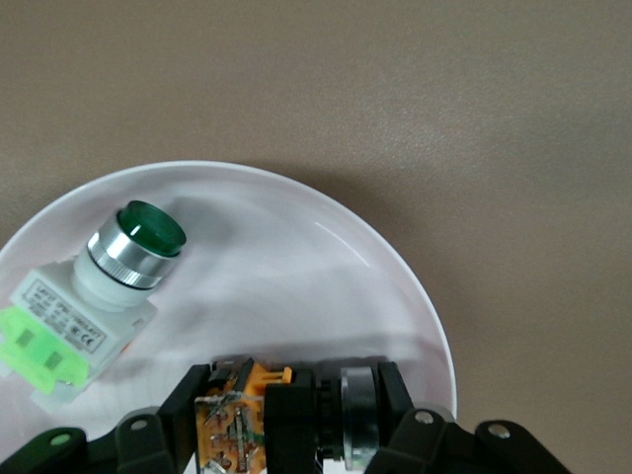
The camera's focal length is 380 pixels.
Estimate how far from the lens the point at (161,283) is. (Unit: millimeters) 150
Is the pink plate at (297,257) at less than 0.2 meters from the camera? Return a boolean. true
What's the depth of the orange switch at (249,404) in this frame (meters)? 0.130
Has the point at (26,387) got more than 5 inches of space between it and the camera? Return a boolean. true
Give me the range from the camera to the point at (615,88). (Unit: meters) 0.137
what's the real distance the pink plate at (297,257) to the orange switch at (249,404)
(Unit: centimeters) 5.4
